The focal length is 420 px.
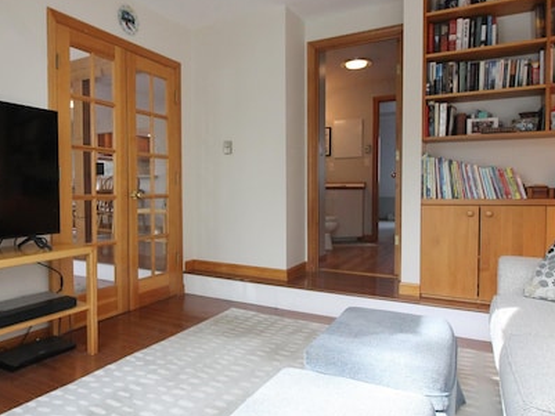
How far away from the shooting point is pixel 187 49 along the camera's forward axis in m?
4.04

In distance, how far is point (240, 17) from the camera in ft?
12.8

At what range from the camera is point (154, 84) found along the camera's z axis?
3606 mm

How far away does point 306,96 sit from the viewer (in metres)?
4.17

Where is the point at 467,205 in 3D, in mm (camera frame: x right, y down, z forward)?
(1305, -20, 3195)

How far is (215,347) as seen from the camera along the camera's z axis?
2.57m

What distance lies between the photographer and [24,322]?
202 cm

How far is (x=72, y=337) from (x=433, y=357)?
2.18m

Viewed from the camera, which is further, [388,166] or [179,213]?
[388,166]

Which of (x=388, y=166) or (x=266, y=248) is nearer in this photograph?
(x=266, y=248)

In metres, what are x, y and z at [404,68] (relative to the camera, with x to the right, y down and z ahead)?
(0.93, -1.05, 3.35)

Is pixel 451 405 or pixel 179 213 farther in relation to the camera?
pixel 179 213

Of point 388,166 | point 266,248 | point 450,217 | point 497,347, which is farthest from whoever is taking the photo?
point 388,166

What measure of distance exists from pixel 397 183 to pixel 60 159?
9.17 ft

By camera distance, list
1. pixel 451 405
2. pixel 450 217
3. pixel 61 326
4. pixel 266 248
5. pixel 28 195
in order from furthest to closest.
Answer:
pixel 266 248, pixel 450 217, pixel 61 326, pixel 28 195, pixel 451 405

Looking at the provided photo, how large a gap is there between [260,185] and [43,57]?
2054 millimetres

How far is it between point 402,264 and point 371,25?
2.13 m

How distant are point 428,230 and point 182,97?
2438mm

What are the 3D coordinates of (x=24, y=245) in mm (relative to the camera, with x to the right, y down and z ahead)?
(-1556, 231, 2371)

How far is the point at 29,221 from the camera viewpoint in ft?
7.23

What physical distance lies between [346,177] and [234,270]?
3617mm

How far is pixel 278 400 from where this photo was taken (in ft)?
3.93

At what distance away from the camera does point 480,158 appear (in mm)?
3561
